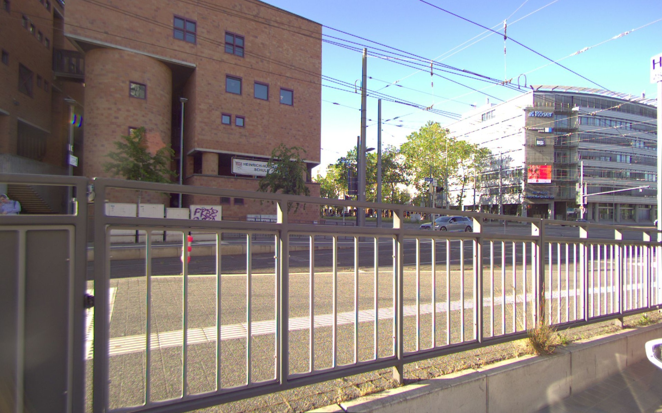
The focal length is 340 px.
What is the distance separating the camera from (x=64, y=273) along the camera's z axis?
732 centimetres

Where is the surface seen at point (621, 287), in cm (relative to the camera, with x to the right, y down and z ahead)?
(468, 123, 551)

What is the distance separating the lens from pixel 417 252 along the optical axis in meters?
11.6

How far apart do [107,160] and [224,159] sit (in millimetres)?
14188

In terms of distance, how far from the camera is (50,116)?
33.5 m

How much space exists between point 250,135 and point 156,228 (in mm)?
19364

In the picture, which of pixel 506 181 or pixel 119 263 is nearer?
pixel 119 263

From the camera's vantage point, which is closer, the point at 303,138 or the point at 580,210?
the point at 303,138

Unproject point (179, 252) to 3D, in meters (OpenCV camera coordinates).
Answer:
(-3.35, 0.92, 7.39)

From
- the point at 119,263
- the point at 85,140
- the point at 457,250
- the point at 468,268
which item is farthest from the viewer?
the point at 85,140

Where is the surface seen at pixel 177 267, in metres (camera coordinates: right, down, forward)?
(-3.66, 1.33, 7.97)

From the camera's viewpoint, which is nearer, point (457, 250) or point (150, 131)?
point (457, 250)

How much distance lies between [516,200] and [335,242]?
64864 millimetres

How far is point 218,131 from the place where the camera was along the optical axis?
2898 cm

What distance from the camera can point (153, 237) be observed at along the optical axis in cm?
1244

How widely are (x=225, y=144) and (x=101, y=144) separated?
8.85 m

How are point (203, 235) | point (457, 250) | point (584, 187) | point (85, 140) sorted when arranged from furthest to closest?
point (584, 187) → point (85, 140) → point (203, 235) → point (457, 250)

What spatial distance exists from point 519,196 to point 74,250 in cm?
7245

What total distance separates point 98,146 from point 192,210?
56.5 ft

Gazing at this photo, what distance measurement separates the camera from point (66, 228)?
1123cm

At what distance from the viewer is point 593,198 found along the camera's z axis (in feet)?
220

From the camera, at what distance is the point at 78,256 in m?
9.09

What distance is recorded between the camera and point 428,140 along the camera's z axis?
6542cm
